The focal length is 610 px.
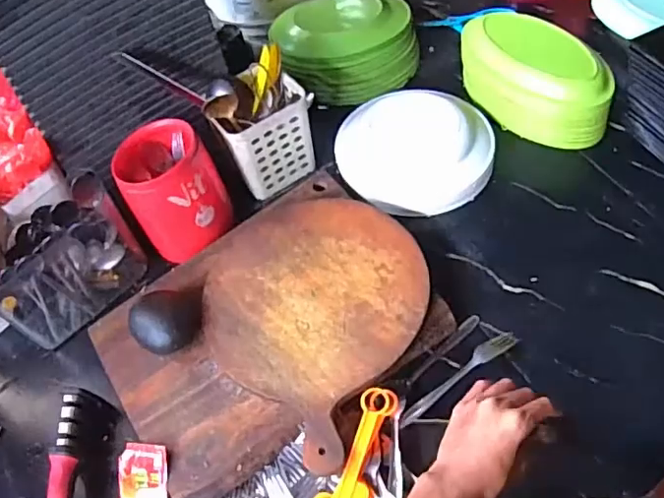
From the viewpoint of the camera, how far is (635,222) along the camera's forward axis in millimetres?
727

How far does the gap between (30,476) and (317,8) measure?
81.3cm

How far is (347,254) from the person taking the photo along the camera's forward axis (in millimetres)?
707

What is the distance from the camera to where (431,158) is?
2.536 ft

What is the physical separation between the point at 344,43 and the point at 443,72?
0.553ft

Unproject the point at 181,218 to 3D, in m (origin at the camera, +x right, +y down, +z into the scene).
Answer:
(-0.186, -0.042, 0.730)

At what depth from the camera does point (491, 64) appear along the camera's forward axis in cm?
82.2

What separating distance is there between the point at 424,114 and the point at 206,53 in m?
0.297

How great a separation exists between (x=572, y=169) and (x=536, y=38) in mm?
196

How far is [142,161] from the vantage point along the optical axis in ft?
2.542

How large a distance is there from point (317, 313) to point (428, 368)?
0.141 m

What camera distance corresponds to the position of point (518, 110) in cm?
81.5

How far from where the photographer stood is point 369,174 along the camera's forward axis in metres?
0.798

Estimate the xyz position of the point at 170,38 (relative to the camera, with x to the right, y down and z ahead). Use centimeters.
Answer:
(-20.5, -26.7, 70.7)

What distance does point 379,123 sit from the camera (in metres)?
0.792

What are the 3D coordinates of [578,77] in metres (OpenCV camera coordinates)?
(0.327, -0.249, 0.762)

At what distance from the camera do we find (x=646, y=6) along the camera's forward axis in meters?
0.886
